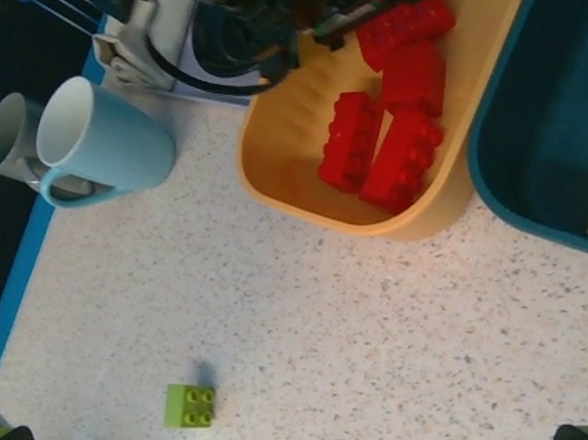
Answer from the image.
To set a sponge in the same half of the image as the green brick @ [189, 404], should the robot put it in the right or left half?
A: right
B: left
B
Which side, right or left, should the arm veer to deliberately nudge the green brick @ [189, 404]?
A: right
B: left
B
